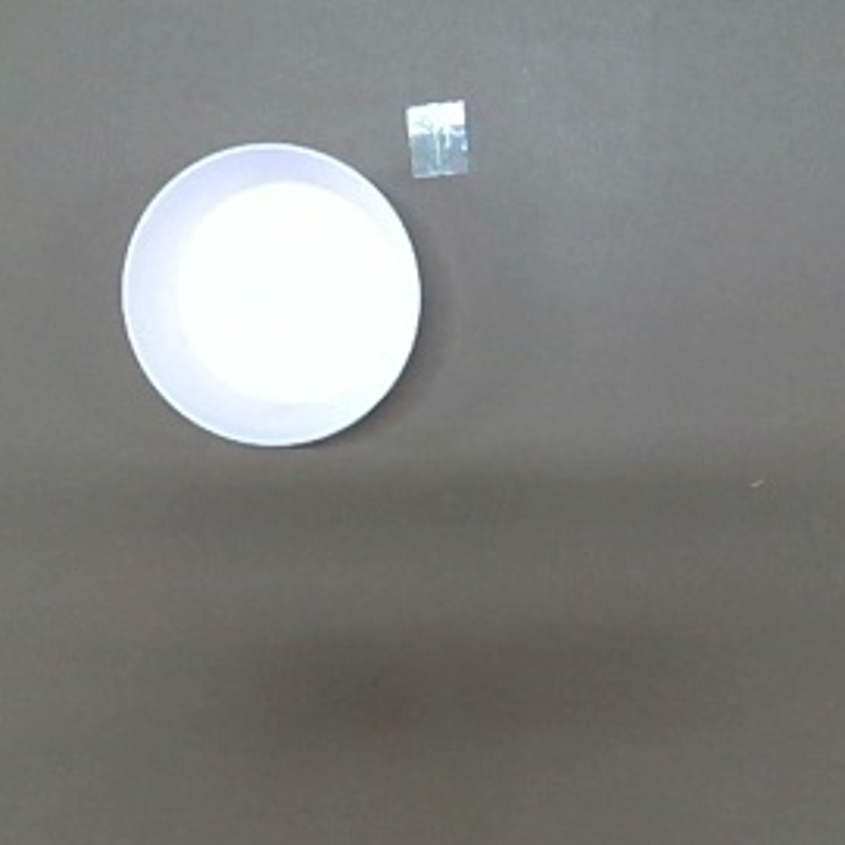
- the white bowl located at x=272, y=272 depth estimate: 20.5 inches.
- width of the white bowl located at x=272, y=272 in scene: 4.7 inches.
